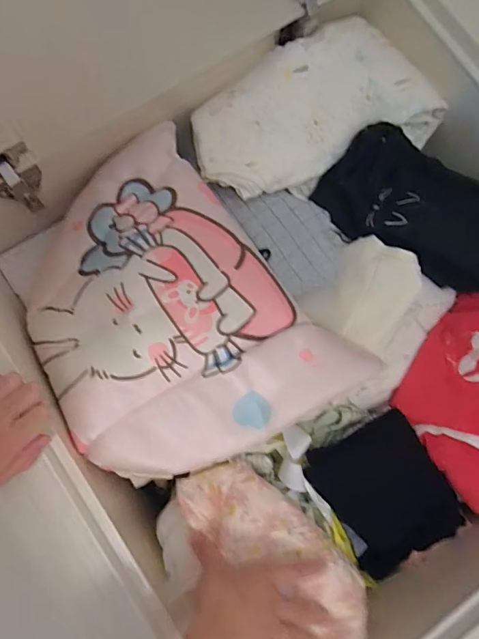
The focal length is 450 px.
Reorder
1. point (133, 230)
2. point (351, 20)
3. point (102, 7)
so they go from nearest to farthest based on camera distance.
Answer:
point (102, 7)
point (133, 230)
point (351, 20)

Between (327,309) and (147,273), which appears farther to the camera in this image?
(327,309)

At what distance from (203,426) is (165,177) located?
0.289m

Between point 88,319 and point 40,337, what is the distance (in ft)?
0.201

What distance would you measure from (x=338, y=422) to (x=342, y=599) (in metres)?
0.182

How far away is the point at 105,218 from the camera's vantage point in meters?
0.517

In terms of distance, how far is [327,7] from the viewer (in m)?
0.535

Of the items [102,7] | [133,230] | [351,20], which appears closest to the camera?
[102,7]

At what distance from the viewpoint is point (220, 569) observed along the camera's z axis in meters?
0.399

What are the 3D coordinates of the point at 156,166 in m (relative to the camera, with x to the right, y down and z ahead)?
(-0.098, -0.180, 0.529)

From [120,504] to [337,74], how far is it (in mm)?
565

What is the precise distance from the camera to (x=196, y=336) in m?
0.467

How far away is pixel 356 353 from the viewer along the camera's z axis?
0.483 m

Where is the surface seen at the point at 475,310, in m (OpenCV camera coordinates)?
(0.284, -0.010, 0.537)

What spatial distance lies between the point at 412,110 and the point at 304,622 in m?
0.589

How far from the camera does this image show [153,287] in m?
0.479

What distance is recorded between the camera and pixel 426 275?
1.884 ft

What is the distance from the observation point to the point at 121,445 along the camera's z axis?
441mm

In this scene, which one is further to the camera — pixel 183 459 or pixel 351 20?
pixel 351 20

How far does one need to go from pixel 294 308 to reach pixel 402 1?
40.1cm

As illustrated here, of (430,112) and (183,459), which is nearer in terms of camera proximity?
(183,459)

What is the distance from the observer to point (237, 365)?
46.9 centimetres

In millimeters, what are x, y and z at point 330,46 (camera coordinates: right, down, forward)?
(111, -331, 543)
